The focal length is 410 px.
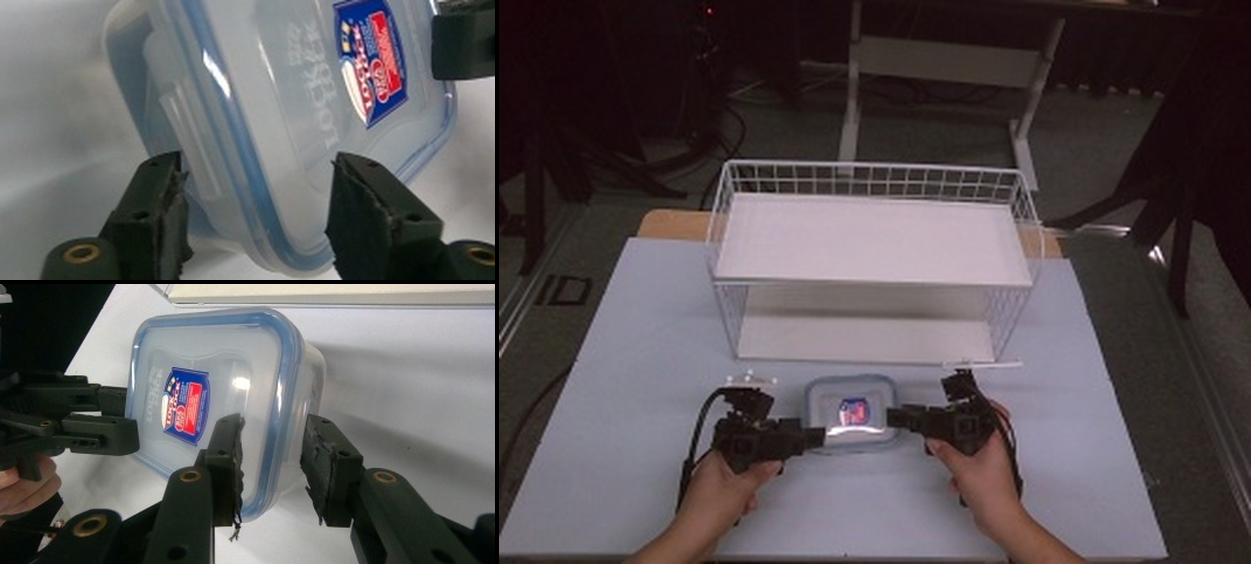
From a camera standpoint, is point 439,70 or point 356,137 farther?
point 439,70

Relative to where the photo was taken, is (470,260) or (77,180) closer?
(470,260)

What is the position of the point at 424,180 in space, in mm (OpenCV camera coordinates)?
(95, 22, 224)

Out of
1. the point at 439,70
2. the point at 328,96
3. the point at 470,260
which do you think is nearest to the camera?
the point at 470,260

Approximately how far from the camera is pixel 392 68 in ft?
0.435

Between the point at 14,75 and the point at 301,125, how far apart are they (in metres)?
0.093

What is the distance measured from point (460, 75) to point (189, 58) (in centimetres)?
11.5

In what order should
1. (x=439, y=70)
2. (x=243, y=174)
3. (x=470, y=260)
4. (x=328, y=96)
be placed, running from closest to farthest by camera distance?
(x=470, y=260) < (x=243, y=174) < (x=328, y=96) < (x=439, y=70)

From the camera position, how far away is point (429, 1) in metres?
0.164

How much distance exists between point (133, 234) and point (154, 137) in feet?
0.219

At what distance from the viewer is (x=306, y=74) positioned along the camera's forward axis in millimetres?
100

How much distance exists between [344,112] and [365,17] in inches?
1.33

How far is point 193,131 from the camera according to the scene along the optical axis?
86mm

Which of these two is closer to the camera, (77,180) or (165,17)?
(165,17)

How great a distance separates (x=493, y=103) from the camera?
30.7 centimetres

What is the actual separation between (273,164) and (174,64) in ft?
0.097

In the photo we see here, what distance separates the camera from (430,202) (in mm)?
219

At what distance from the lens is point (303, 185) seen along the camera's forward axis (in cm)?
9.4

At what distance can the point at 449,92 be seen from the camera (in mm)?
167

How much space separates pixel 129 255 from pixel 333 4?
0.082 m

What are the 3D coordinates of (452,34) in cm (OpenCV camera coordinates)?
(7.2, -3.7, 15.1)

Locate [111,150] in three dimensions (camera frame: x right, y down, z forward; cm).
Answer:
(-4.6, 0.3, 13.3)

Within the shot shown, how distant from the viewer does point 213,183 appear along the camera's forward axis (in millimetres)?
87
